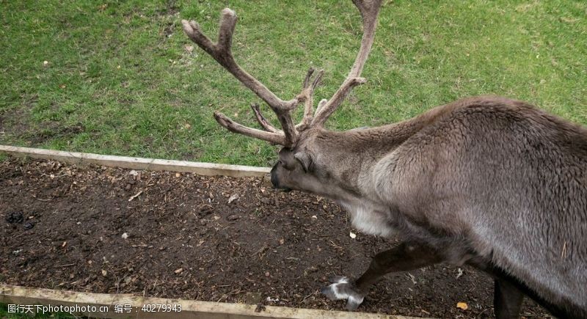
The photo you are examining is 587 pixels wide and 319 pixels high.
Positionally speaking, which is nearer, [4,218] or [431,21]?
[4,218]

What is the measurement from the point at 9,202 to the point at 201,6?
437cm

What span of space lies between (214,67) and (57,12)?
10.4 ft

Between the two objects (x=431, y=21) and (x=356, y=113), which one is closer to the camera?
(x=356, y=113)

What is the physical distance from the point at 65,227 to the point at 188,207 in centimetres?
120

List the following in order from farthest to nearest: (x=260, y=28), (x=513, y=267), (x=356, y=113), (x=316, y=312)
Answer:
(x=260, y=28), (x=356, y=113), (x=316, y=312), (x=513, y=267)

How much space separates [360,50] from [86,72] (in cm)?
431

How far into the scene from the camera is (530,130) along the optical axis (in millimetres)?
2529

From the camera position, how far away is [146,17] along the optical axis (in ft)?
22.0

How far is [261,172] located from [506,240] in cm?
252

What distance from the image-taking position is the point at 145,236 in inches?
152

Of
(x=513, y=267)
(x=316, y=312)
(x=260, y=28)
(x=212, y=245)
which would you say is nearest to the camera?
(x=513, y=267)

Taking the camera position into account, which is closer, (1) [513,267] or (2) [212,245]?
(1) [513,267]

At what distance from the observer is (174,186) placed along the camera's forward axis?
13.9ft

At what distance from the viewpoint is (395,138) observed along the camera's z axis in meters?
2.99

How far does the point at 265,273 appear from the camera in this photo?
3629mm

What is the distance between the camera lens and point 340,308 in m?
3.46

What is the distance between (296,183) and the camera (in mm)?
3400

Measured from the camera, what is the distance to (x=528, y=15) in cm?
710

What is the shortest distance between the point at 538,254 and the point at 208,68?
4.86 m

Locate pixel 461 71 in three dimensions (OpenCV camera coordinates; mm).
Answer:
(2577, -1348, 5980)

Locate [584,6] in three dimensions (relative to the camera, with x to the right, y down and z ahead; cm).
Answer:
(553, -292, 743)

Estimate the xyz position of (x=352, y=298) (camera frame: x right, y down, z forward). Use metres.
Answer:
(0.52, 1.24, 3.46)
